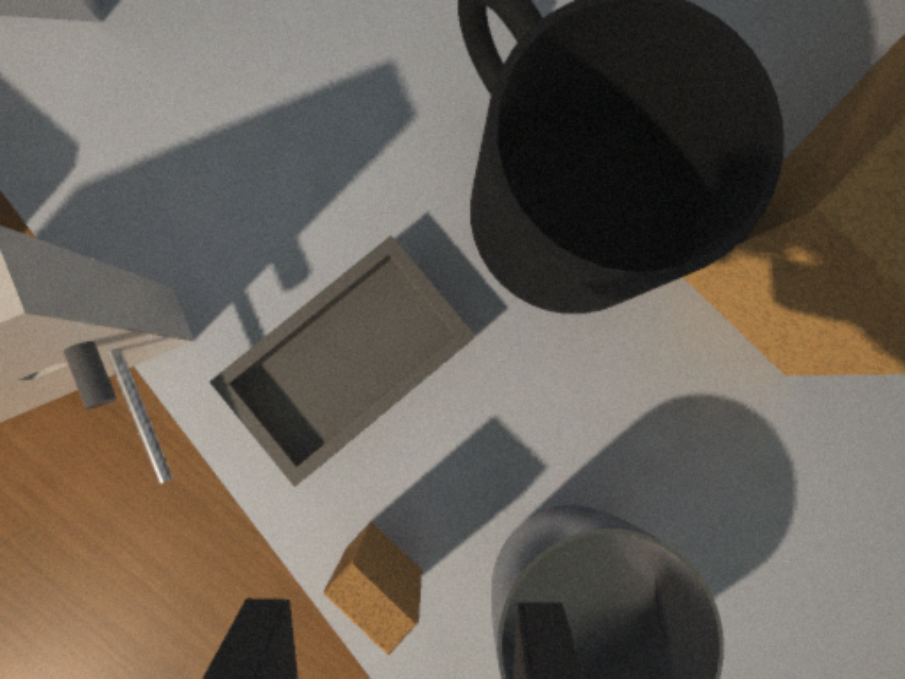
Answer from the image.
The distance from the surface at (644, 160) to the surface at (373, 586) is 18.6 cm.
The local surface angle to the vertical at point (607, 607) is 90 degrees.
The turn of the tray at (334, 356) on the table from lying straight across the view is 40 degrees.
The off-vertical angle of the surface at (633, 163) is 90 degrees.
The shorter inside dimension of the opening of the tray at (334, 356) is 3.9 cm.
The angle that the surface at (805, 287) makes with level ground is 90 degrees.
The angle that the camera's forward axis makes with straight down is 4 degrees.
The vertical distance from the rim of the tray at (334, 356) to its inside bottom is 1.0 cm.
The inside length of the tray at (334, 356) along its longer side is 7.5 cm.
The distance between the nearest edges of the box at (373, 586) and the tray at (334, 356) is 2.8 cm.
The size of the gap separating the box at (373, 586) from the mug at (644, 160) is 10.3 cm.
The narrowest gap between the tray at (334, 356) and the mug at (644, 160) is 2.2 cm.
